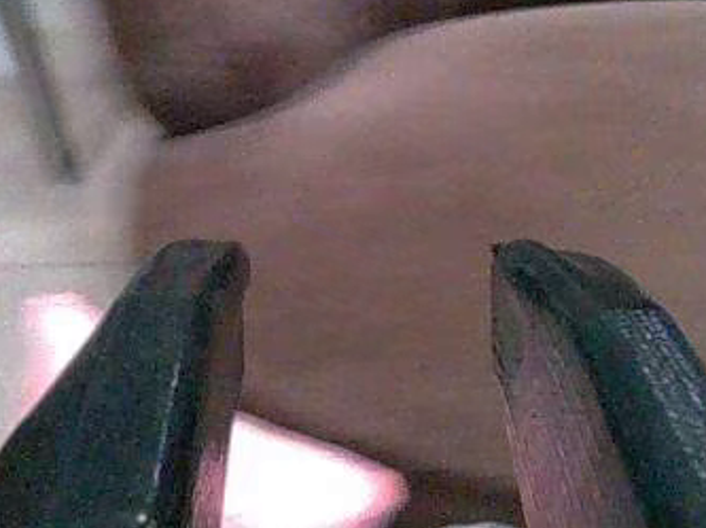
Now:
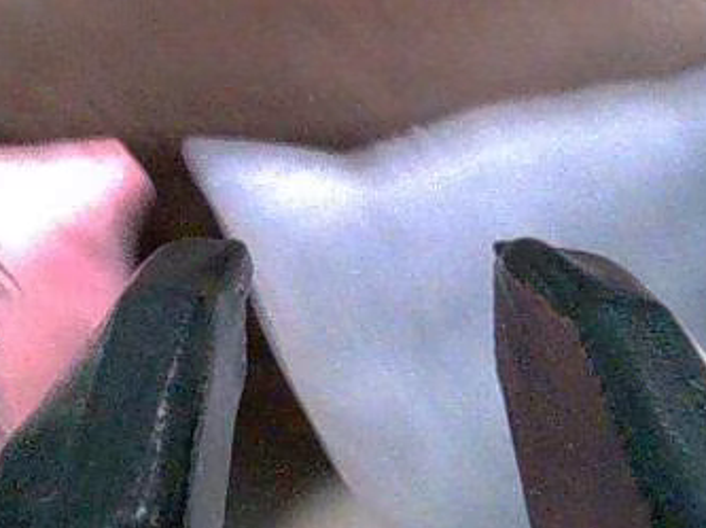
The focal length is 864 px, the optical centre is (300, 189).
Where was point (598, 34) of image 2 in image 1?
out of view
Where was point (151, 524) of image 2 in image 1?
on the gripper
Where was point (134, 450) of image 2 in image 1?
on the gripper
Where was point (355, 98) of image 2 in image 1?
hidden
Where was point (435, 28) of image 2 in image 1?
out of view
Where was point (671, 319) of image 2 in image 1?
on the gripper
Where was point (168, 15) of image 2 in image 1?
[443, 332]
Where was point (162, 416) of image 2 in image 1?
on the gripper
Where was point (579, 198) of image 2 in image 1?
out of view
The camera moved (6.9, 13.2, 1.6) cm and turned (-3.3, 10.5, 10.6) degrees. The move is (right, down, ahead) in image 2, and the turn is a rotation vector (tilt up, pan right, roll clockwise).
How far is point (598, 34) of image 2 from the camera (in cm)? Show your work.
In image 1: out of view, so can't triangulate
Estimated depth ~ 40.8 cm
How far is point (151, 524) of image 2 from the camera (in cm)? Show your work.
In image 1: it moves with the camera, so can't triangulate
Estimated depth ~ 5.7 cm
